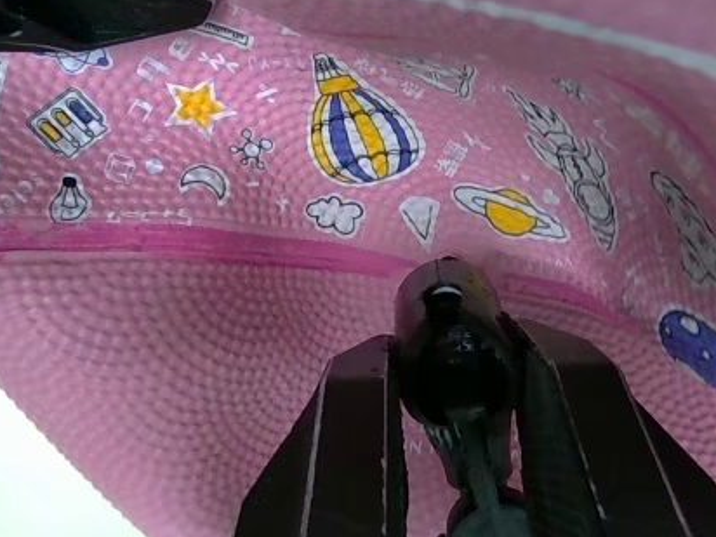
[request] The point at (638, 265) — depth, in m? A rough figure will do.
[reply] Its depth is about 0.10 metres.
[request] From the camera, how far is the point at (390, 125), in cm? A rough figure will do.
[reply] It's roughly 12 centimetres from the lens.
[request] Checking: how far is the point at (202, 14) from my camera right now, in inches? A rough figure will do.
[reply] Maybe 4 inches.
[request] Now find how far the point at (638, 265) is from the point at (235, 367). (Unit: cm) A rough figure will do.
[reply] 7 centimetres or so.
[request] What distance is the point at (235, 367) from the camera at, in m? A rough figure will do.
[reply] Looks like 0.12 metres.
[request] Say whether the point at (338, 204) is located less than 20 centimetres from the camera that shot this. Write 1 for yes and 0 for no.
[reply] 1
